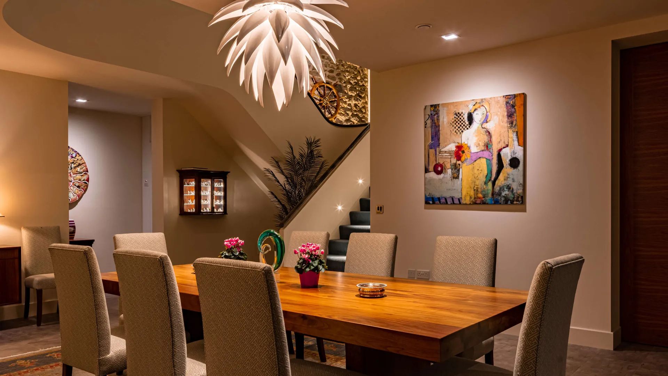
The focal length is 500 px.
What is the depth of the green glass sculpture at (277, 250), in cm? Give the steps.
Opposite edges: (270, 229), (274, 271)
Real size ≈ 24.3 cm
Apparent size = sqrt((274 - 270)^2 + (271 - 229)^2) = 42 px
Depth = focal length * real size / apparent size = 500 * 24.3 / 42 = 289.3 cm
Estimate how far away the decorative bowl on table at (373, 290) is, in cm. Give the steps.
Opposite edges: (356, 285), (386, 285)
Real size ≈ 14.4 cm
Apparent size = 386 - 356 = 30 px
Depth = focal length * real size / apparent size = 500 * 14.4 / 30 = 240.0 cm
